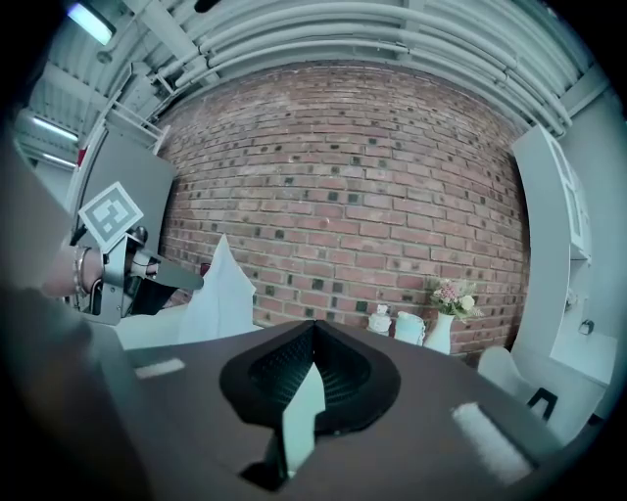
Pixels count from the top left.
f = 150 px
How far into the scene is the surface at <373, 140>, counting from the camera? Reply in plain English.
Maybe 54.7 cm.
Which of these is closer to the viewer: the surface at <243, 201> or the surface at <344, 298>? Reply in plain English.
The surface at <344, 298>, it seems.
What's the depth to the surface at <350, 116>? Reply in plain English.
It's 57.0 cm away.
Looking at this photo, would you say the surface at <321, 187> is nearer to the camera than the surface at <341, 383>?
no
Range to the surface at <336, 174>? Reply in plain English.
Close to 56.5 cm.
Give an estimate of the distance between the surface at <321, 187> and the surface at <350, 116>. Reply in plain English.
approx 41.9 cm
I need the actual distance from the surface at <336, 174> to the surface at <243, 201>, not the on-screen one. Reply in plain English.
Straight line: 42.9 cm.
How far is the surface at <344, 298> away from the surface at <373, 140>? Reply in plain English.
~68.7 cm
